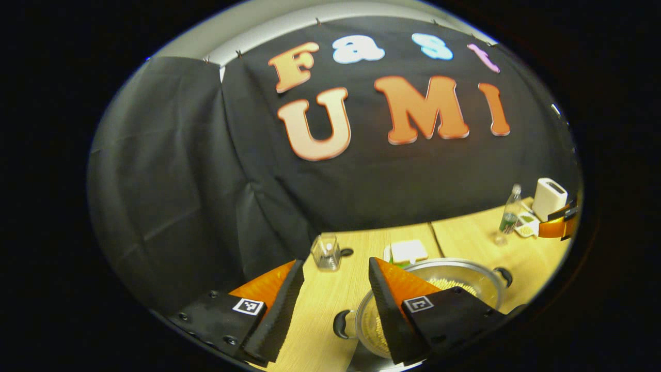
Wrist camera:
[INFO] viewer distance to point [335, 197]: 67 centimeters
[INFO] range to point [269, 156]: 70 centimeters
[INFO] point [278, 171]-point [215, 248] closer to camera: point [215, 248]
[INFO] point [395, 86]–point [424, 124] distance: 18 centimeters
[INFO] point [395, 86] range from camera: 44 centimeters
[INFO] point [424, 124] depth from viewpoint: 46 centimeters
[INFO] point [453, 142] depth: 45 centimeters
